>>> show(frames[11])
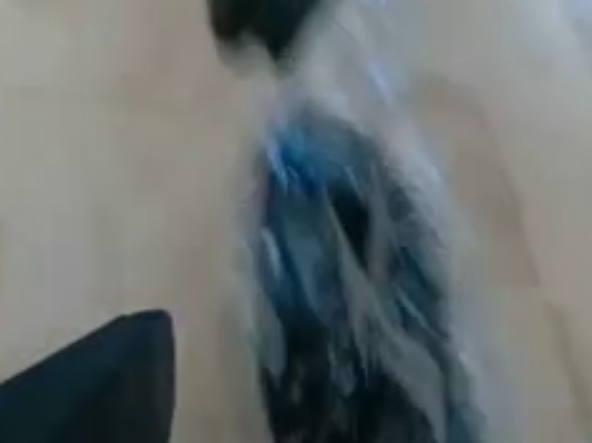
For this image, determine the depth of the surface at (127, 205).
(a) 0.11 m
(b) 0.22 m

(b) 0.22 m

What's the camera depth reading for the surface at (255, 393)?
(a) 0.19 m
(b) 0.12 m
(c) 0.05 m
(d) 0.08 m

(a) 0.19 m

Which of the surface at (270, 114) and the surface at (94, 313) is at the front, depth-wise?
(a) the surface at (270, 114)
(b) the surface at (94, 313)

(b) the surface at (94, 313)

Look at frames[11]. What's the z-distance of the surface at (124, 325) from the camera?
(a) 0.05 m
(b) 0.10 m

(b) 0.10 m

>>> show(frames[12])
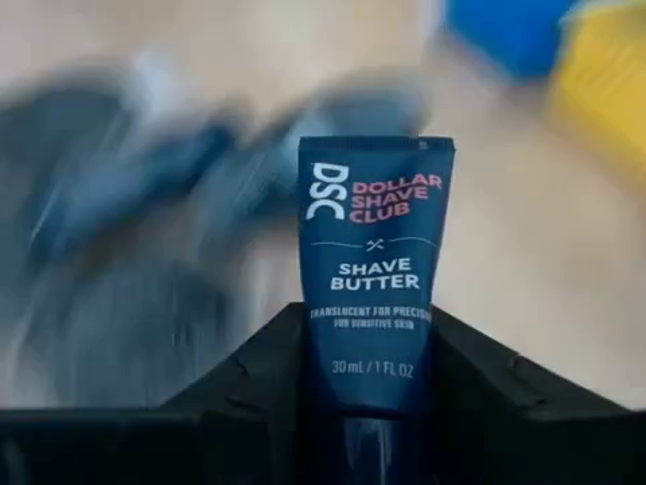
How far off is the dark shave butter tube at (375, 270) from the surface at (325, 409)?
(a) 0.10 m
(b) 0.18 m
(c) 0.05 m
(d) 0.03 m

(d) 0.03 m

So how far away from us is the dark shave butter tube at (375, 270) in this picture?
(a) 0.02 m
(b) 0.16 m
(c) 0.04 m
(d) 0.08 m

(d) 0.08 m

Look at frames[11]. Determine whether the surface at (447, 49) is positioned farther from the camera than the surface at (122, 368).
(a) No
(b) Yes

(b) Yes

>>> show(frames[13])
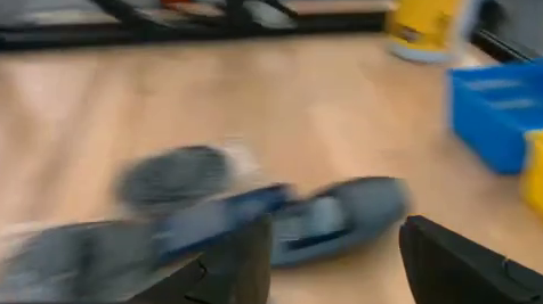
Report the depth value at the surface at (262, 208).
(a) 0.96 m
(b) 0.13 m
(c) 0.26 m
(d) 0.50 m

(c) 0.26 m

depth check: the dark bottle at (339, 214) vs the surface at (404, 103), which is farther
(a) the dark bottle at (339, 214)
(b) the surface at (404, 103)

(b) the surface at (404, 103)

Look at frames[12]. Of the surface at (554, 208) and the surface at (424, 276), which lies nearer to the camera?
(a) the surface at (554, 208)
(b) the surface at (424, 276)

(b) the surface at (424, 276)

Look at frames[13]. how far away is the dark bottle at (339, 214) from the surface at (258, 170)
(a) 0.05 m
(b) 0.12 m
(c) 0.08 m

(b) 0.12 m

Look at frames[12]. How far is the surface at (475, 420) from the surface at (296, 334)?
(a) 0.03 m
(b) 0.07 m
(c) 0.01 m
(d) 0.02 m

(a) 0.03 m

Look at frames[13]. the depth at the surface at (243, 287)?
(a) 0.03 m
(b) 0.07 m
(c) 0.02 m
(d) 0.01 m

(b) 0.07 m

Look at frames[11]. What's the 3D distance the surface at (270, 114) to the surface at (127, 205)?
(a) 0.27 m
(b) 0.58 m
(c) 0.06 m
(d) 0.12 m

(c) 0.06 m

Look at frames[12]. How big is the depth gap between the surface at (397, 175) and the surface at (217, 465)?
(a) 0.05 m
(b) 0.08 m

(a) 0.05 m

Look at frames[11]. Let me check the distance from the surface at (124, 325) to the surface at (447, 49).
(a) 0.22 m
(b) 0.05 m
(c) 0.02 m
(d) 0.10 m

(a) 0.22 m

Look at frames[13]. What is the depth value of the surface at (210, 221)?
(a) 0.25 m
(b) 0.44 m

(a) 0.25 m

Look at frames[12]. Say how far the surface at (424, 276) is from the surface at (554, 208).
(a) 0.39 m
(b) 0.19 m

(b) 0.19 m

